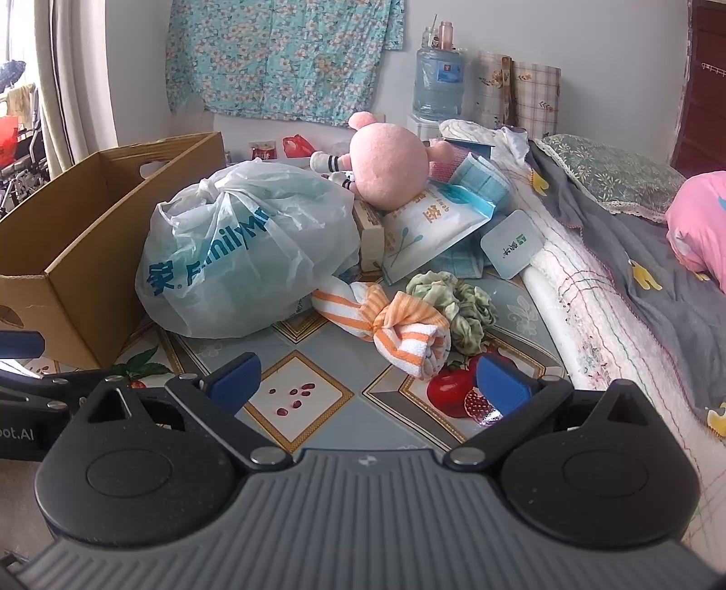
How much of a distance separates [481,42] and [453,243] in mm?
1866

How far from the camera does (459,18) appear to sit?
4.675ft

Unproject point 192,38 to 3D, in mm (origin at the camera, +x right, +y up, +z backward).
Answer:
(-1050, 1482, -1454)

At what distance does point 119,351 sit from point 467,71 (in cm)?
195.6

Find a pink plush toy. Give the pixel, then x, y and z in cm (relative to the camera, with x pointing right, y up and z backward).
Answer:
(390, 168), at (2.6, 11.4, -32.8)

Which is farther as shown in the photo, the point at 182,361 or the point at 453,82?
the point at 453,82

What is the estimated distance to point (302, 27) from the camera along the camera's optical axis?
4.909 ft

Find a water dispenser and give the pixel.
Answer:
[438, 86]

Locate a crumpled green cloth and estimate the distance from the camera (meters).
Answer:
[453, 299], 0.258 meters

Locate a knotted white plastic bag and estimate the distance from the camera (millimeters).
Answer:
(245, 258), 251 millimeters

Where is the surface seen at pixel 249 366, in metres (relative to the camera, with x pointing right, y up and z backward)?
(-0.040, -0.030, -0.111)

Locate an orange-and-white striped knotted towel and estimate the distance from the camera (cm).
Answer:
[390, 322], 24.7 cm

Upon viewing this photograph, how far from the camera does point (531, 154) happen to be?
59.1cm

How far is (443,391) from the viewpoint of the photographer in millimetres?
230

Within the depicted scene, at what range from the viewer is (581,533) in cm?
3.2

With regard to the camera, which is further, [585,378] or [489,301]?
[489,301]

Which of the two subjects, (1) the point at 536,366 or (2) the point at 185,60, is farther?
(2) the point at 185,60

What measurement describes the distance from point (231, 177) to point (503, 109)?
6.086 feet

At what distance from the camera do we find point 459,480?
0.05 metres

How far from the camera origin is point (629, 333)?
0.22 metres

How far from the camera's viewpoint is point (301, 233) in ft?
0.90

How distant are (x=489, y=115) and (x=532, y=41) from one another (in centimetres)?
61.3

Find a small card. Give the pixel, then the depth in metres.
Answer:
(511, 242), 0.340 metres
